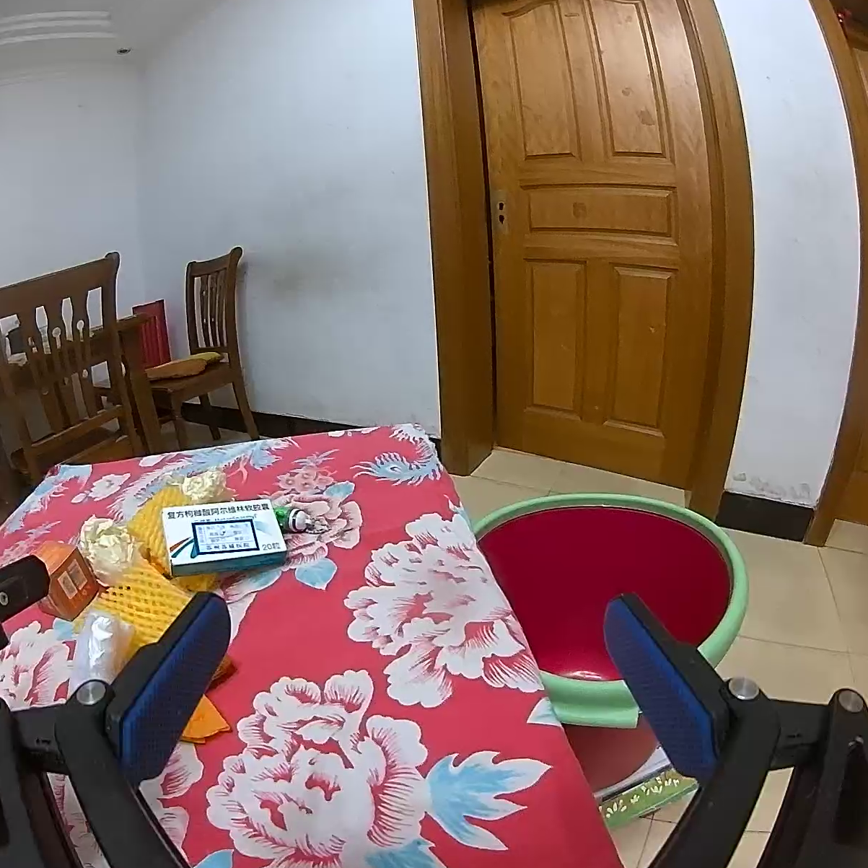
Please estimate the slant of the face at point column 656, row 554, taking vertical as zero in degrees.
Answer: 3
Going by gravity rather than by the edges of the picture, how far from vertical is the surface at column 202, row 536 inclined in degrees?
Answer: 57
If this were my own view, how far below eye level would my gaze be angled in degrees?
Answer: 22
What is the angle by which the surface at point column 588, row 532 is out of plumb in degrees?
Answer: 10
